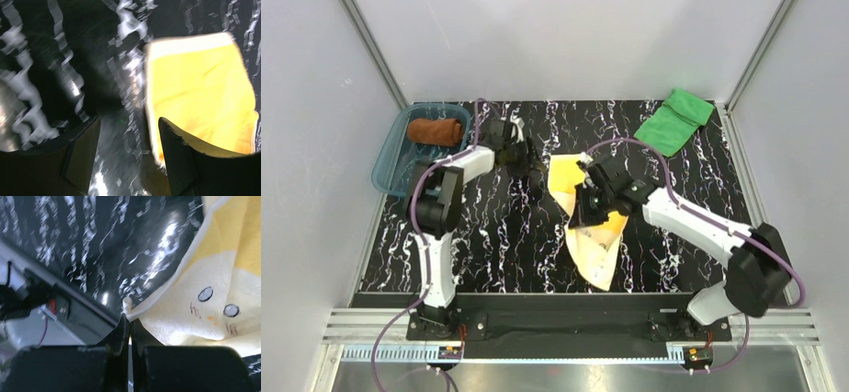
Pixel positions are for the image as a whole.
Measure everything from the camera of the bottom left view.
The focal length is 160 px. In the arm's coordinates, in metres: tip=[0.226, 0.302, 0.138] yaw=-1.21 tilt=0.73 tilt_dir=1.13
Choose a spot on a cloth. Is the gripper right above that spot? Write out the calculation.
Cloth: at (212, 277)
Where the gripper would land: (174, 282)
Offset right in the picture ≈ 0.053 m
Offset up in the picture ≈ 0.018 m
Picture right, in the arm's axes = (cos(yaw), sin(yaw)) = (cos(-1.21), sin(-1.21)) = (0.353, -0.936)
Picture up, in the arm's axes = (-sin(yaw), cos(yaw)) = (0.936, 0.353)
Move = offset right * picture right + offset up * picture up = 0.053 * (0.353, -0.936) + 0.018 * (0.936, 0.353) = (0.036, -0.043) m
Goal = tip + move = (0.226, 0.302) + (0.036, -0.043) = (0.262, 0.259) m
Distance to move = sqrt(0.036^2 + (-0.043)^2) = 0.056 m
Lined up (within 0.02 m)? 0.056 >= 0.02, so no
